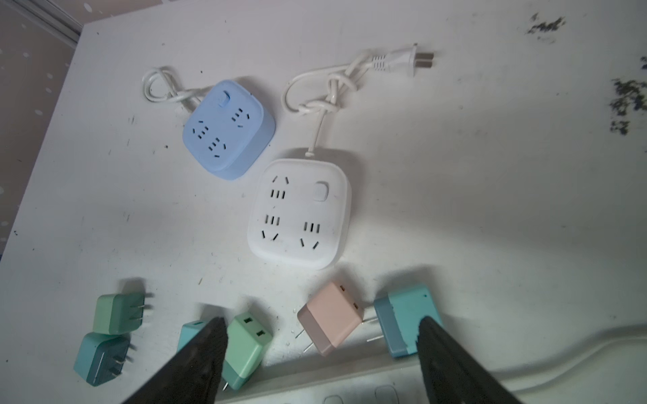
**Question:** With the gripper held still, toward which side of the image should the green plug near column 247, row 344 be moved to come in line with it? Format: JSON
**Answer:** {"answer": "right"}

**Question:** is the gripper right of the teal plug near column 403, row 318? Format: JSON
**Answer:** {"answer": false}

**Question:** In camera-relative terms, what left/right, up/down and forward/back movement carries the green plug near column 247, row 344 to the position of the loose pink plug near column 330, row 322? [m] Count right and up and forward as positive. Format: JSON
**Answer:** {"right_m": 0.077, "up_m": 0.029, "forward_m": -0.018}

